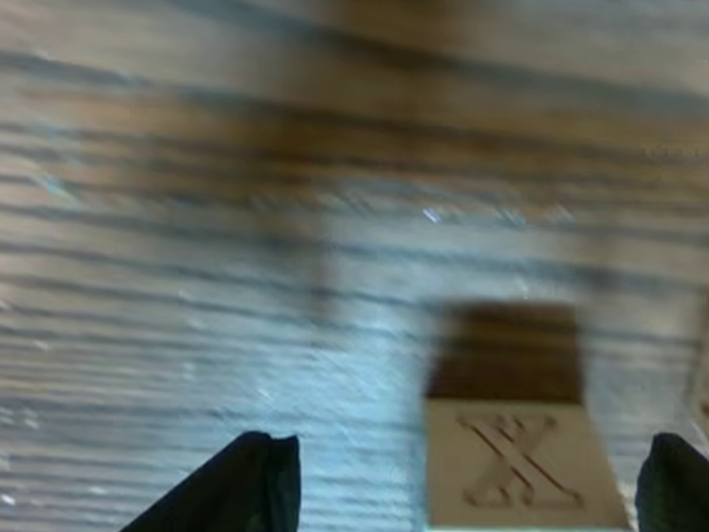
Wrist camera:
Can you estimate how far point 118,135 is from point 642,390? Measure in meters. Digits only.
0.099
how far is point 58,126 from point 652,530 in real life
Measure in meters. Digits only.
0.102
What's the depth of point 252,314 in this frame? Measure in meters. Digits only.
0.117
Which one is farther, camera-wise: point 652,530 or point 642,390?
point 642,390
the depth at point 118,135? Measure in meters. Digits only.
0.105
